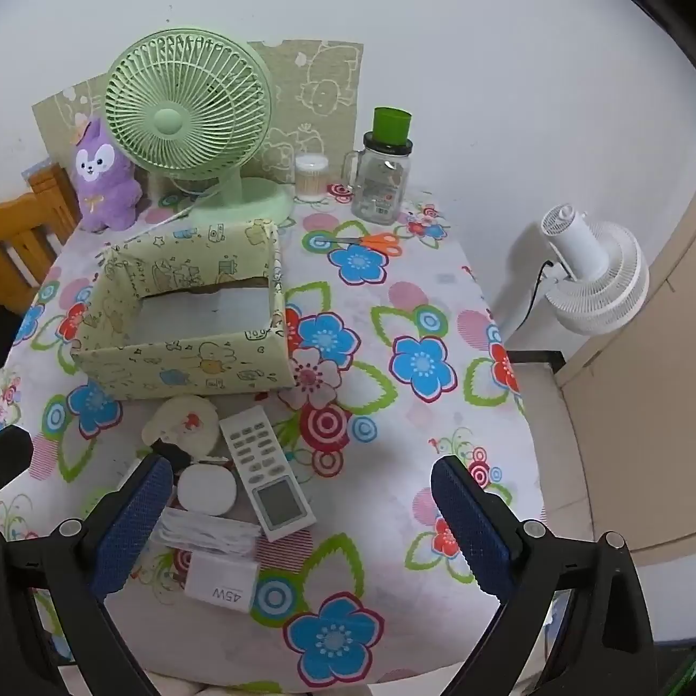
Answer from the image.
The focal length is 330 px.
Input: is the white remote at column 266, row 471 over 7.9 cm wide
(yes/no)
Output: No
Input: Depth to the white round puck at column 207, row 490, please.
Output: It's about 26.8 cm away.
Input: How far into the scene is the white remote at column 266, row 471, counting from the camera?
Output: 27.4 cm from the camera.
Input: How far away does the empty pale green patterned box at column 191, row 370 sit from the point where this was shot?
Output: 27.5 cm from the camera.
